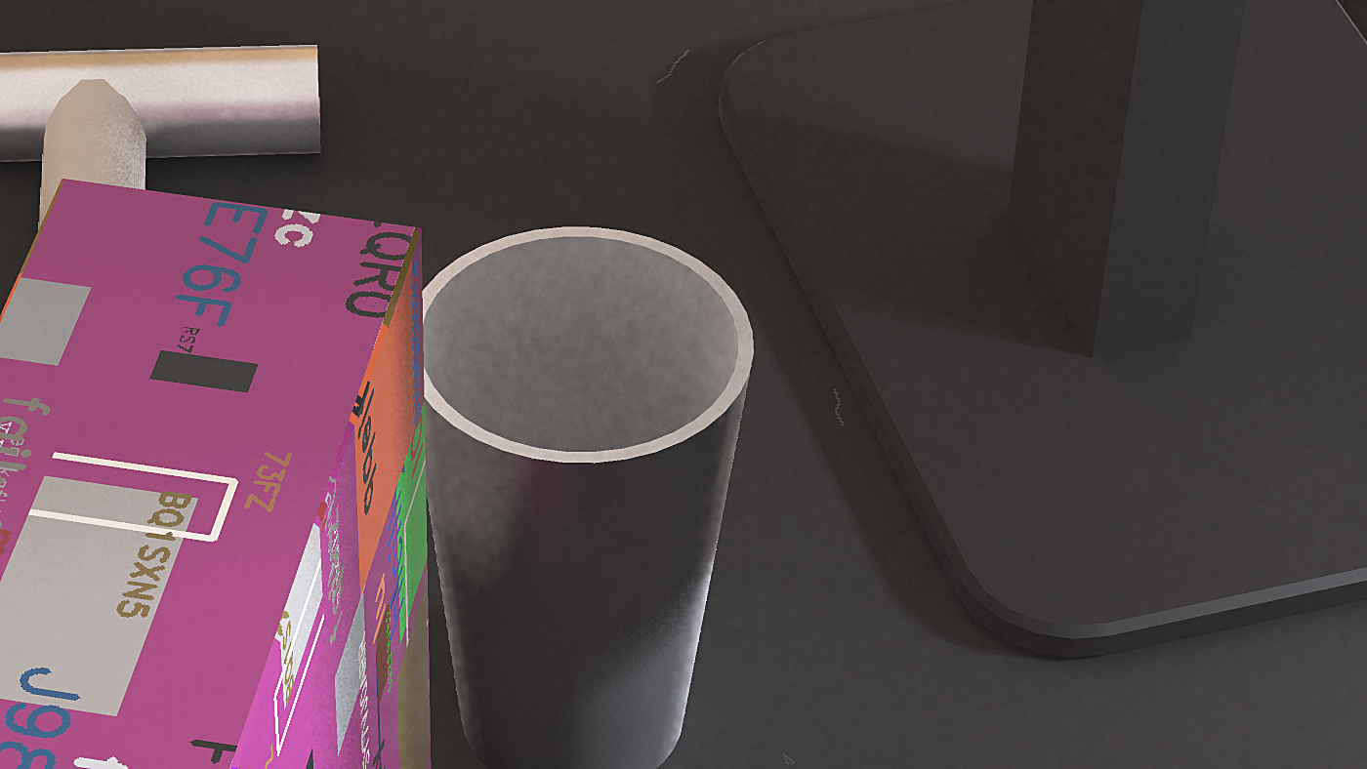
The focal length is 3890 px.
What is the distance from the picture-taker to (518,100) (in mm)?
992

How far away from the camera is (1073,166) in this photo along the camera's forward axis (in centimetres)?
90.1

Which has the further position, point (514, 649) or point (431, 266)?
point (431, 266)

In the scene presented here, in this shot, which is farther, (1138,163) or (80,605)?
(1138,163)

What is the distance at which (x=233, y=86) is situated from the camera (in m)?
0.954

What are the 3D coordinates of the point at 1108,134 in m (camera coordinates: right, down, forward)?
(0.096, -0.056, 0.876)

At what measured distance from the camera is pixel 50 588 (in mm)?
533

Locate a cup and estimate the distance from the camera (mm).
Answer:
(578,532), 756 mm

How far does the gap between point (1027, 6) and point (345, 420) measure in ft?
1.587

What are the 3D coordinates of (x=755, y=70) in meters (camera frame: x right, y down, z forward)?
(0.018, -0.080, 0.988)

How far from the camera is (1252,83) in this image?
38.99 inches

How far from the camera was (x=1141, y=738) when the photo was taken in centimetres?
84.0

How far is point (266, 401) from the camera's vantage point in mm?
561

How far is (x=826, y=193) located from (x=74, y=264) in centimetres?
39.4

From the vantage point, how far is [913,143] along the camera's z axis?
3.177 ft

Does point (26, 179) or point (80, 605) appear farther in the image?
point (26, 179)

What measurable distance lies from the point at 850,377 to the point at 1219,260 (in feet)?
0.321

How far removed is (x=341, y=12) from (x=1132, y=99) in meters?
0.247
